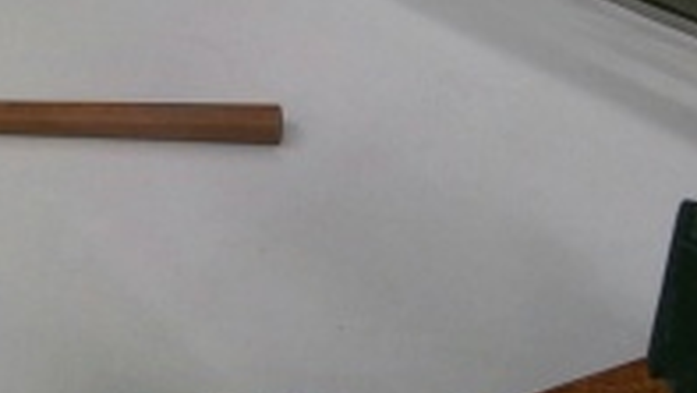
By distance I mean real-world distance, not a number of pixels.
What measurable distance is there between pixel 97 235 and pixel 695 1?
0.14 meters

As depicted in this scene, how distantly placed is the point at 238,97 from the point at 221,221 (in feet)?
0.12

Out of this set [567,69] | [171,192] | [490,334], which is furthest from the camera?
[567,69]

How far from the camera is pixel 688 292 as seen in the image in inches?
3.42

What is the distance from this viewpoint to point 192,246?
15.6 cm

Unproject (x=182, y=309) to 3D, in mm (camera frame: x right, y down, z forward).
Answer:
(-32, 22, 147)

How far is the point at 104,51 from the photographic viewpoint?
0.638ft

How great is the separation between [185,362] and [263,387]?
0.01 metres

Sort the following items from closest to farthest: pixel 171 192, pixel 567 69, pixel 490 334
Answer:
pixel 490 334 → pixel 171 192 → pixel 567 69

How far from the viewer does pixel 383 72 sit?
0.612ft

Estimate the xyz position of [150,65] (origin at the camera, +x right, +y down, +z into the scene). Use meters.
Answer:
(-0.051, -0.034, 0.191)

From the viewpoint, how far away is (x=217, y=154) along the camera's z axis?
0.17 m

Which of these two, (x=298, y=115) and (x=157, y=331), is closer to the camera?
(x=157, y=331)

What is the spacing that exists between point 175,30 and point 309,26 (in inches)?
1.41

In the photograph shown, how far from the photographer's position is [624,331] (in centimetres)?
14.5

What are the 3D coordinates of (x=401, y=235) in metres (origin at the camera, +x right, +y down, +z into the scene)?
(0.010, 0.008, 0.158)

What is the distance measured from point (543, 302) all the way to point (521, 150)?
3.6cm

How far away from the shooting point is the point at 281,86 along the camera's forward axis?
18.5cm

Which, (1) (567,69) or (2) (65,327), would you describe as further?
(1) (567,69)

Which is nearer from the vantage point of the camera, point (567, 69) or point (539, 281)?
point (539, 281)

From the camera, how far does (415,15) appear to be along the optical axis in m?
0.20

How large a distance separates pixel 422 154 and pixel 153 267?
0.06m

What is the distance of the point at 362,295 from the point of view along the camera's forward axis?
149mm
